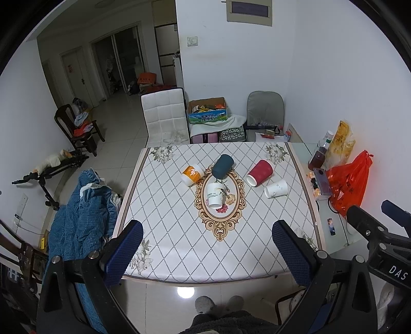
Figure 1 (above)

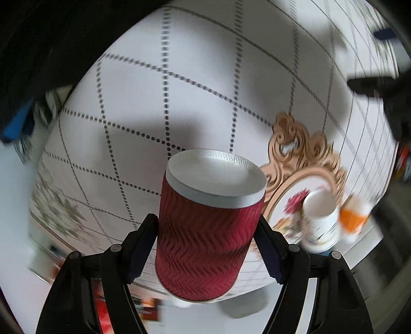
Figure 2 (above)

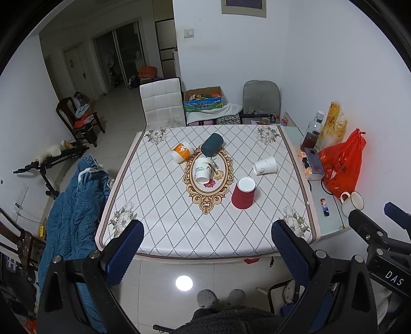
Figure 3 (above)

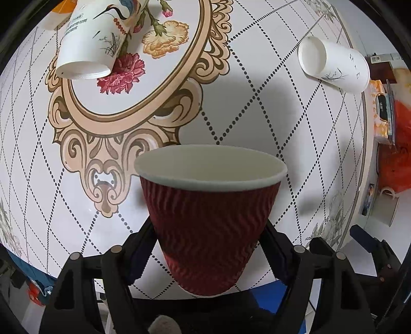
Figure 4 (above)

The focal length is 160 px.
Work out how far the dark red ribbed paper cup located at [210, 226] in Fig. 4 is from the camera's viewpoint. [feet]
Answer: 0.2
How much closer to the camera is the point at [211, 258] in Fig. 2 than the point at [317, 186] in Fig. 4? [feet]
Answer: 0.3
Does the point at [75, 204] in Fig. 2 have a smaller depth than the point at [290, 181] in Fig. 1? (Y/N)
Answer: Y.
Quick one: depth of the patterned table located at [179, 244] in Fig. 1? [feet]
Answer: 1.8
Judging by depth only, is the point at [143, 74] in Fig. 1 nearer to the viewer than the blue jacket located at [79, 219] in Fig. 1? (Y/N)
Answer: N.
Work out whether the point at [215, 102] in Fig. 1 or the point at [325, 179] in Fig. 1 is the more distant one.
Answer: point at [215, 102] in Fig. 1
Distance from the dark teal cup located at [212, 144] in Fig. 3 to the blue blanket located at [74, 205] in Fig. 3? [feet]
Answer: 3.6
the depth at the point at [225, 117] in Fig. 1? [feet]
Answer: 4.3
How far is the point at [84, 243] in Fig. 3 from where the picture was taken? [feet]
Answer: 2.5
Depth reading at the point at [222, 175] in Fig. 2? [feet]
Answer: 0.3
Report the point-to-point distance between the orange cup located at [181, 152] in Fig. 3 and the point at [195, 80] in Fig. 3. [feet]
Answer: 3.4
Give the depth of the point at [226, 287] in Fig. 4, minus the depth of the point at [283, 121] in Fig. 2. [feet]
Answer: -0.1
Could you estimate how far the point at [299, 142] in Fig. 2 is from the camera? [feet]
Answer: 0.5
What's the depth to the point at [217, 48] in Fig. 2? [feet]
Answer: 0.3
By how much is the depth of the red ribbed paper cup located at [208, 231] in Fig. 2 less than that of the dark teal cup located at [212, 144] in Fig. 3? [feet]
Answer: 2.1
